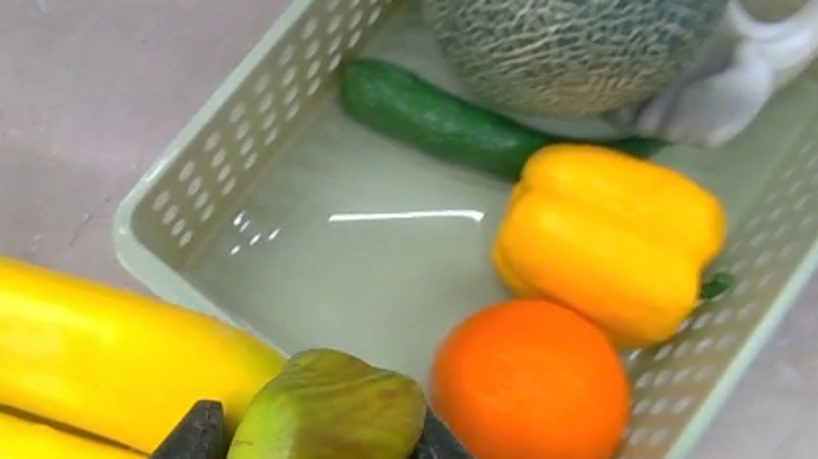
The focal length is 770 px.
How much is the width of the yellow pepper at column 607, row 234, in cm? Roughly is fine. 8 centimetres
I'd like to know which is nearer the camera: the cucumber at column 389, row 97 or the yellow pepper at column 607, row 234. The yellow pepper
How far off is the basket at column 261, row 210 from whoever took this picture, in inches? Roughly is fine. 14 inches
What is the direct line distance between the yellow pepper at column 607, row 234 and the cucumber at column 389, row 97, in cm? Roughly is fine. 11 centimetres
